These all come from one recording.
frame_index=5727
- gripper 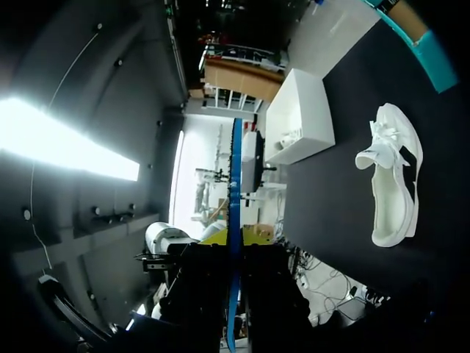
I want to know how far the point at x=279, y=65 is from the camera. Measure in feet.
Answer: 8.8 ft
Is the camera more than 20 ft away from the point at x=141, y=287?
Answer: No
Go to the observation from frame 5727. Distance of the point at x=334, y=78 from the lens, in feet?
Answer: 1.3 ft
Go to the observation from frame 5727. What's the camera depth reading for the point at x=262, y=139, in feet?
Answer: 5.8 ft
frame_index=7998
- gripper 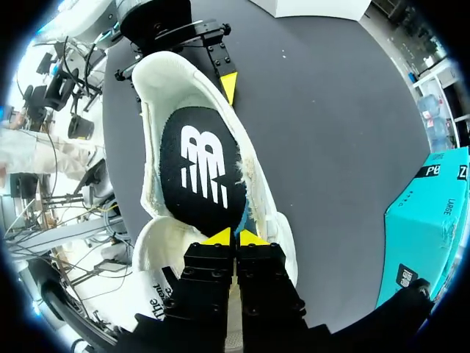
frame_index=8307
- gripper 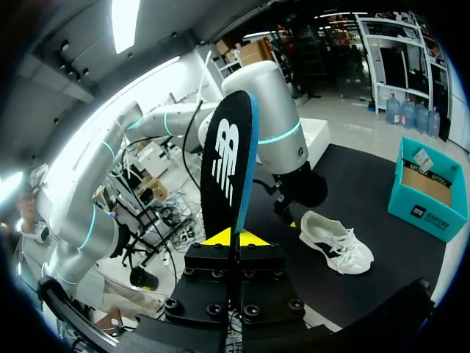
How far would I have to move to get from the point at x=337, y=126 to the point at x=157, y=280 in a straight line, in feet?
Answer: 10.9 ft
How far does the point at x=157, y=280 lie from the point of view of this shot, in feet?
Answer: 4.4 ft
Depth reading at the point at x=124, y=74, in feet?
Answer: 9.4 ft
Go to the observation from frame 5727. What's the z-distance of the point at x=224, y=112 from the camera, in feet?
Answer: 16.2 ft
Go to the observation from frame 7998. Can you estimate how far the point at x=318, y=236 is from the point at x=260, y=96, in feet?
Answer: 0.7 ft
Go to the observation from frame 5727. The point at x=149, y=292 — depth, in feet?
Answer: 10.9 ft
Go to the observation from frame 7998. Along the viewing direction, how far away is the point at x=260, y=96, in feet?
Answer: 0.6 ft
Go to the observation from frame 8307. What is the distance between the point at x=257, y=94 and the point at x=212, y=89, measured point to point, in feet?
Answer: 16.7 ft
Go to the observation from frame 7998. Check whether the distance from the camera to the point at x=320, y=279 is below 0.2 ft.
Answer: No
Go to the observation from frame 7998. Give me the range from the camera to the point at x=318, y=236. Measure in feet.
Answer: 0.6 ft
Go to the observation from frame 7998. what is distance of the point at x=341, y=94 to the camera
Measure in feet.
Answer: 0.6 ft
